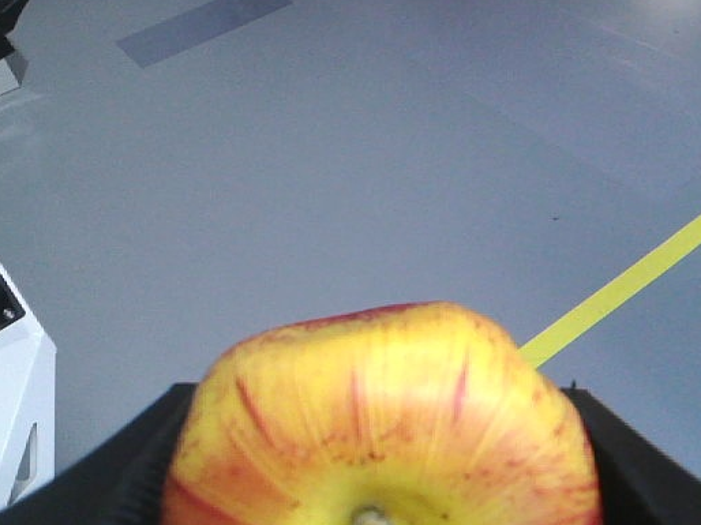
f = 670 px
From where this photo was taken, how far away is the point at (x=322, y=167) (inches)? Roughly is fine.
72 inches
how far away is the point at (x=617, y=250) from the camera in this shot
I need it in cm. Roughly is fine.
149 centimetres
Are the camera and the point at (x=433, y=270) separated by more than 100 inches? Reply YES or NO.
NO
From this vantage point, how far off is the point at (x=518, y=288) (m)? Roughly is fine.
1.45 metres
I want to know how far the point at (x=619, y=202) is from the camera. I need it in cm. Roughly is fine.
159 centimetres
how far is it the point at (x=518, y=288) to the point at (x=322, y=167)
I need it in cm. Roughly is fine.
66 centimetres
